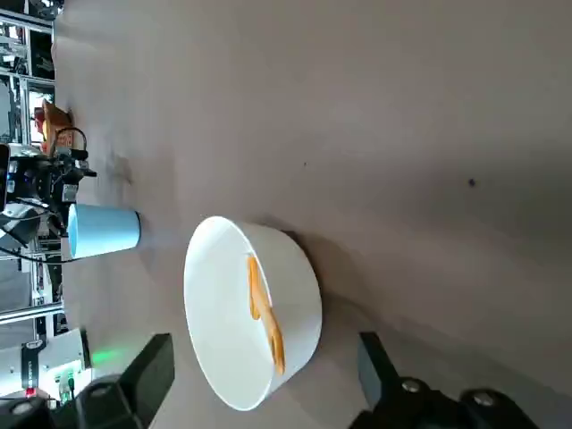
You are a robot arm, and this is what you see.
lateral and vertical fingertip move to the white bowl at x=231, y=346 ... left by 3.2 centimeters, down by 5.0 centimeters
